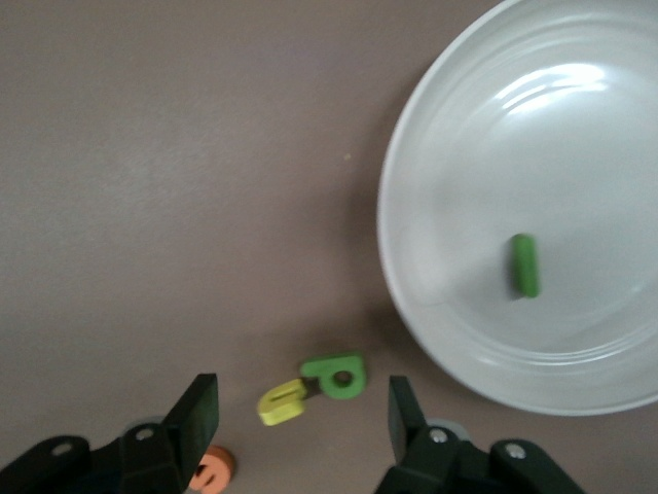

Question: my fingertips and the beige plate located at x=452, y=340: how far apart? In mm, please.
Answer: 78 mm

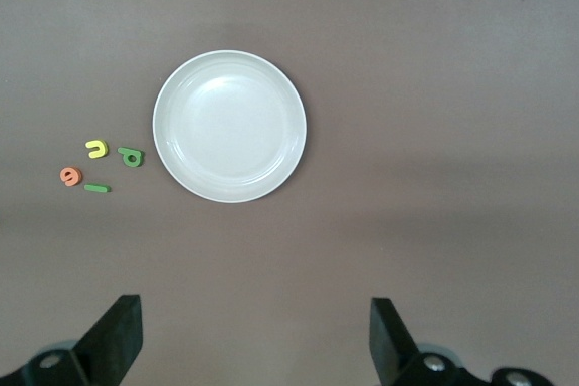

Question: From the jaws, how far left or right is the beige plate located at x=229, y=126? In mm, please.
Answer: 60 mm left

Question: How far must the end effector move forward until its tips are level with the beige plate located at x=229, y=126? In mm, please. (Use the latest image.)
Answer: 370 mm

